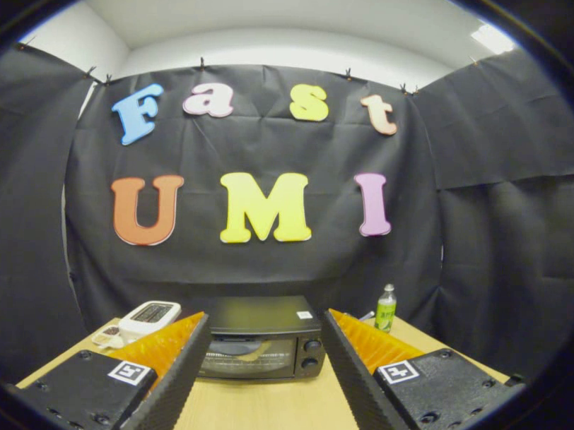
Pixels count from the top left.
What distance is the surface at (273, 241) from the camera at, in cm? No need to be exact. About 82 centimeters
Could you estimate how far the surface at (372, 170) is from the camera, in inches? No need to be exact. About 37 inches
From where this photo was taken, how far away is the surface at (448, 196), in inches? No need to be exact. About 36 inches
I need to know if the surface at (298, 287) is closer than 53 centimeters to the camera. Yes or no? No
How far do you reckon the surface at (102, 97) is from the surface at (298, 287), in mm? About 1384 millimeters
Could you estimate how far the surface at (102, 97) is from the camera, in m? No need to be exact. About 0.67 meters
